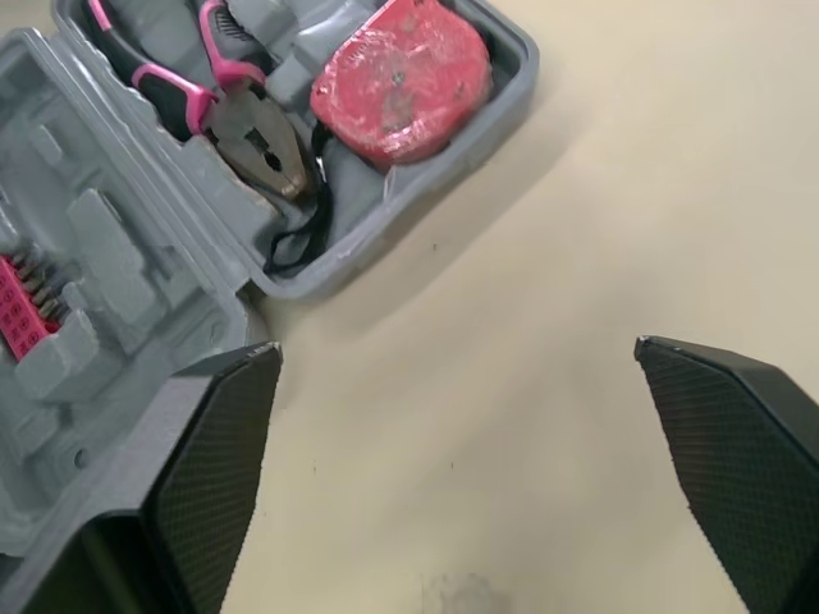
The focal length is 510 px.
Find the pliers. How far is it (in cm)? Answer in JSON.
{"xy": [248, 128], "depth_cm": 19.3}
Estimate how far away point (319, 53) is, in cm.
19.4
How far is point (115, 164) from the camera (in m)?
0.203
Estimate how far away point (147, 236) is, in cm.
19.7
